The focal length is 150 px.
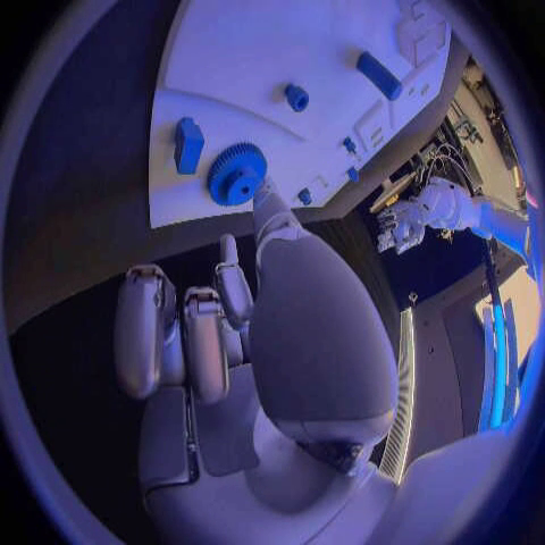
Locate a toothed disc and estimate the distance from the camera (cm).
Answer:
(236, 173), 11.8 cm

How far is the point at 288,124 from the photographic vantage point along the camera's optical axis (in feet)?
0.338

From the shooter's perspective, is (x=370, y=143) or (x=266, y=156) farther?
(x=370, y=143)

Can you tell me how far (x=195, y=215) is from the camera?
0.156m

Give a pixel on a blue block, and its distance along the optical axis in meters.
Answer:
(190, 143), 0.064 meters

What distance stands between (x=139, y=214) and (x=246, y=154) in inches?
4.26

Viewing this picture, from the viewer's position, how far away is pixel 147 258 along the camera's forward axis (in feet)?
0.527

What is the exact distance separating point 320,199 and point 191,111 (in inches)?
12.43

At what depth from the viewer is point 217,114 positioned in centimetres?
7.8

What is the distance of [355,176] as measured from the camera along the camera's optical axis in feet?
0.839

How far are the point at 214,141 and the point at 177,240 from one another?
0.122 meters

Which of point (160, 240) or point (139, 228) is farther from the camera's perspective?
point (160, 240)

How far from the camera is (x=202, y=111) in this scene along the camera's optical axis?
0.233 feet

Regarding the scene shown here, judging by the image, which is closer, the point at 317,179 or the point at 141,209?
the point at 141,209

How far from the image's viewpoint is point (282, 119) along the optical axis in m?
0.096

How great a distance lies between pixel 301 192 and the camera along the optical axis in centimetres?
24.1

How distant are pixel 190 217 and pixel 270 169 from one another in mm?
101

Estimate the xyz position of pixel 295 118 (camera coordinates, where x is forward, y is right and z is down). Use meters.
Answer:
(0.100, 0.022, -0.102)

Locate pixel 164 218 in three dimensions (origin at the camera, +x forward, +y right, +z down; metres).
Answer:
(0.128, -0.105, -0.044)
